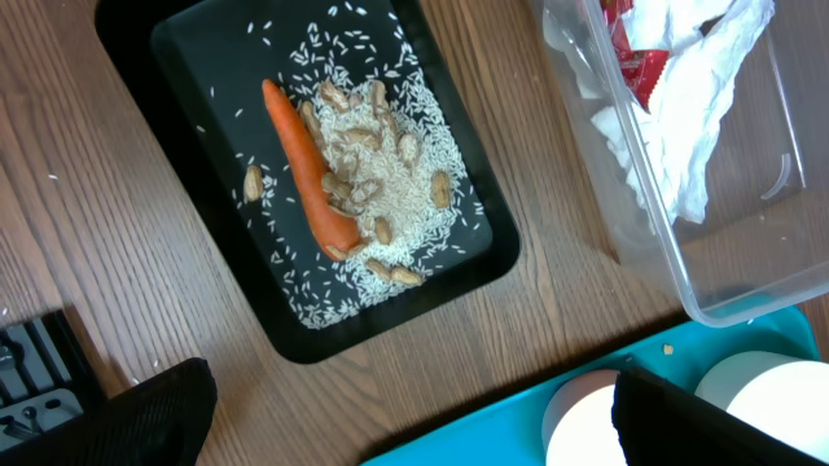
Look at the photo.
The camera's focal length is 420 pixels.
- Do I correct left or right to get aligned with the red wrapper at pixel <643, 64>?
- right
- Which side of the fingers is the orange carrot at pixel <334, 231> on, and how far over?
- left 5.9 centimeters
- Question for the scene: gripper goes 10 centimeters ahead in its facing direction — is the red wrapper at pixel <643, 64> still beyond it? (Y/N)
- Y
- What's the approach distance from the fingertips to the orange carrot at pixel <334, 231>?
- 20.3 centimeters
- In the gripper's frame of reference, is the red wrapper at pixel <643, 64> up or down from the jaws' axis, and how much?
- up 5.3 centimeters
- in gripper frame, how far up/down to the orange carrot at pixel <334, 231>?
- down 5.9 centimeters
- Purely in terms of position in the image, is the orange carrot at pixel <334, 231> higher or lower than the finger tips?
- higher
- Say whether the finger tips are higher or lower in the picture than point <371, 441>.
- higher
